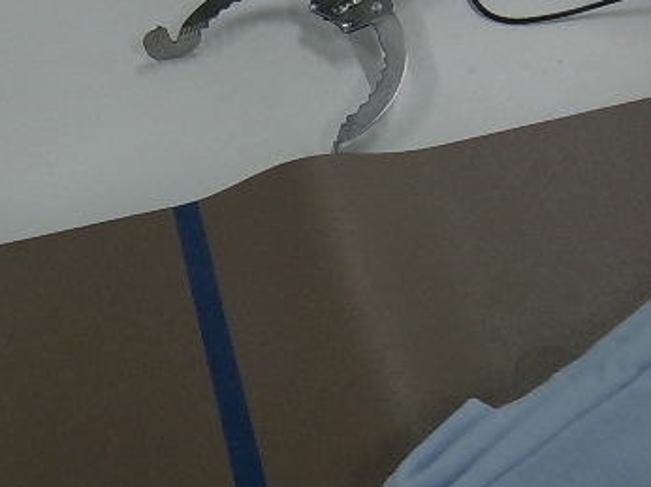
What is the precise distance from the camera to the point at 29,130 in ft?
1.676

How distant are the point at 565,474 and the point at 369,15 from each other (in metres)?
0.328

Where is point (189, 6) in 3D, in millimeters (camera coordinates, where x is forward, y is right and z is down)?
(569, -88, -152)

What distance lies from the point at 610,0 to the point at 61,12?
0.345 metres

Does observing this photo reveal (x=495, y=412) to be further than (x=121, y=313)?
No

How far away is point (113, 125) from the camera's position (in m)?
0.513

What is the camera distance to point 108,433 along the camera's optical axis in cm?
29.2

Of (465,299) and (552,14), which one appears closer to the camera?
(465,299)

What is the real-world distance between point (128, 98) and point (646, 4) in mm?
321

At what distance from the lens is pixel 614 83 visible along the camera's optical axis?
53.3 centimetres

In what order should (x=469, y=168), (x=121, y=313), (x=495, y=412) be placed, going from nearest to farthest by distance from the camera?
(x=495, y=412), (x=121, y=313), (x=469, y=168)

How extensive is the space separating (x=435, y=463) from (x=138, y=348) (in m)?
0.112

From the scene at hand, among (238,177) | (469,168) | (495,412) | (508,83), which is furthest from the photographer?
(508,83)

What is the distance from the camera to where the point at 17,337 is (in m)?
0.313

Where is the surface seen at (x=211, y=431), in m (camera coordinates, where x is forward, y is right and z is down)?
(0.293, -0.039, 0.064)

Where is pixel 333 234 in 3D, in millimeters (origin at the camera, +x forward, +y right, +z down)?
(336, 3, -3)

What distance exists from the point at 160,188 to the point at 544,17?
0.259m

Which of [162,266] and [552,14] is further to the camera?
[552,14]

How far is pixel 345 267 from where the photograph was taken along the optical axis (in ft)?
1.077

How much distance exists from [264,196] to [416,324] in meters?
0.079

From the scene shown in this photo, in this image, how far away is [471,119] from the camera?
516mm

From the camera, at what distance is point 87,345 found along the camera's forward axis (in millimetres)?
312

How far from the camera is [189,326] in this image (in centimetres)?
31.6
